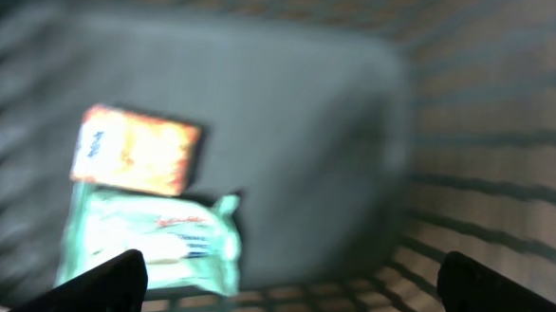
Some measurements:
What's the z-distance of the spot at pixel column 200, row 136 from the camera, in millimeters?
Roughly 262 millimeters.
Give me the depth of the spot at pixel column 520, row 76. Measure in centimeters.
Roughly 19.6 centimeters.
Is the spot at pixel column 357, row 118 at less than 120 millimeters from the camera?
Nope.
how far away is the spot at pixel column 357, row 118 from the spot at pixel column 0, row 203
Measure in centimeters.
Roughly 29.4 centimeters.
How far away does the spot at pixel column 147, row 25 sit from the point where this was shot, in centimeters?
Roughly 25.0 centimeters.
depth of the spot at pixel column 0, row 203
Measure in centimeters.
Roughly 23.1 centimeters.
